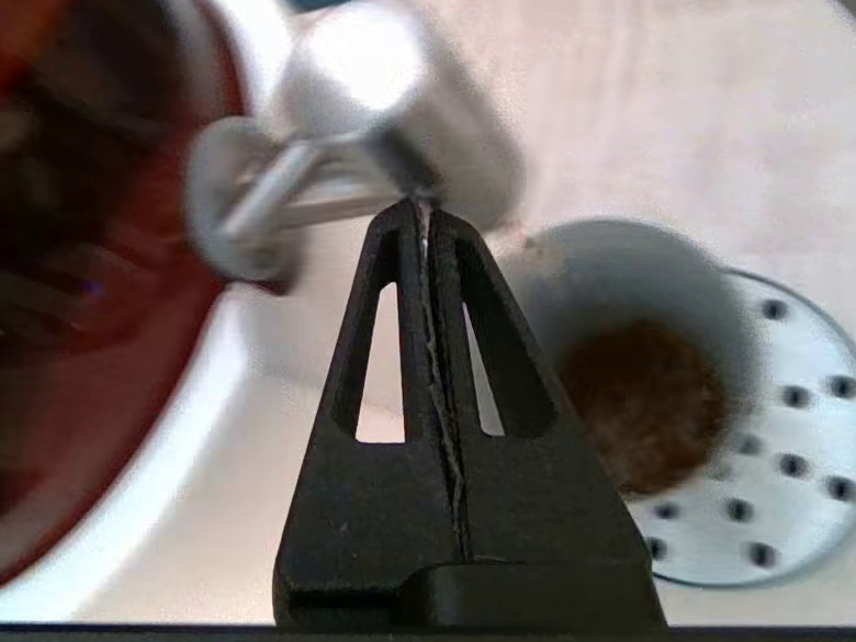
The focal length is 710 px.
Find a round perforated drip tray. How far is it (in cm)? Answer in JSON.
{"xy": [763, 511], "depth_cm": 24.8}
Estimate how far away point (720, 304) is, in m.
0.192
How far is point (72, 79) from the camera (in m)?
0.136
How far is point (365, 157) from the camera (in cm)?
11.2
